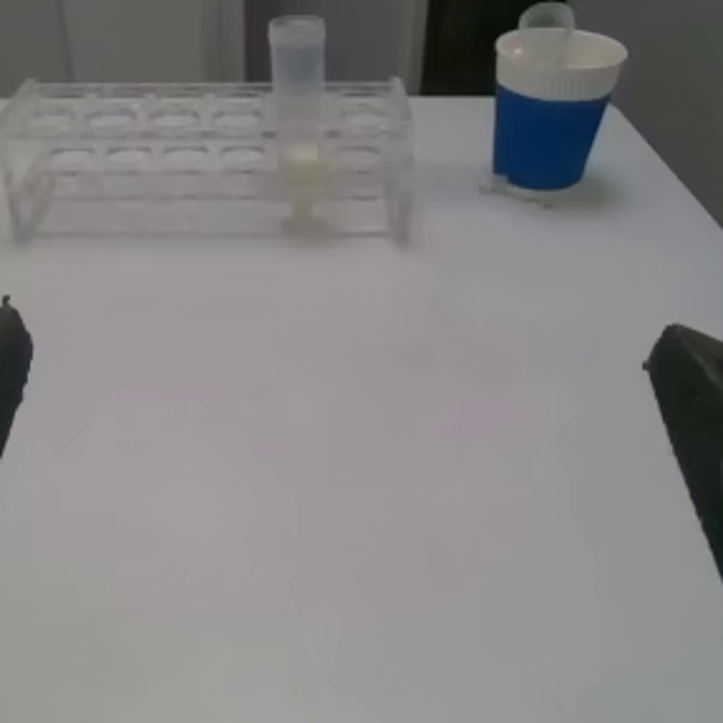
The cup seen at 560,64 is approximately 6.6 cm in width.
